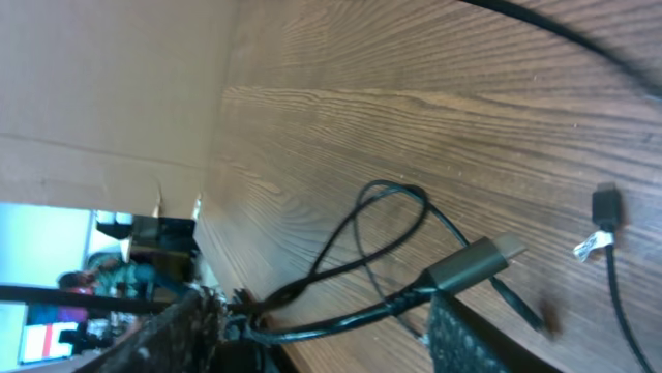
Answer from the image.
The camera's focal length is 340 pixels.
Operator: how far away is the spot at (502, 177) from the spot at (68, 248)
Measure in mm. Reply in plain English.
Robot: Close to 4164 mm.
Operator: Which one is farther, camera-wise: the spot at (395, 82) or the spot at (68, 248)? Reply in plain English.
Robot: My answer is the spot at (68, 248).
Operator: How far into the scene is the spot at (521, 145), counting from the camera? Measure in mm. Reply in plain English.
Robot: That's 241 mm.
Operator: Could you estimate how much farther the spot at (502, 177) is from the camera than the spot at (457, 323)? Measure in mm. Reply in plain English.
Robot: Around 175 mm deeper.
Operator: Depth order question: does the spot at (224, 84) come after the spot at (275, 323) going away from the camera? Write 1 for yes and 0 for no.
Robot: 1
